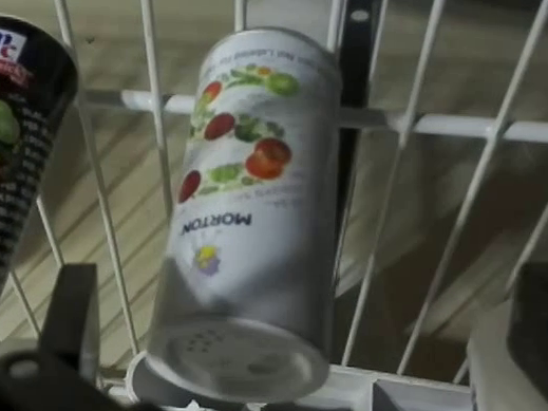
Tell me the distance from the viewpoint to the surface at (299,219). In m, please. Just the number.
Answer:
0.17
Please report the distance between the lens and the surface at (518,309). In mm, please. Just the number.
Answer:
166
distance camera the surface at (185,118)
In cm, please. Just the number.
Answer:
25
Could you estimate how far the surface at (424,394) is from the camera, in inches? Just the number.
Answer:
15
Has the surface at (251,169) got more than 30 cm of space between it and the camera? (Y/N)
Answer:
N
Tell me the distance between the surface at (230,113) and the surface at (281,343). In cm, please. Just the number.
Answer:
6
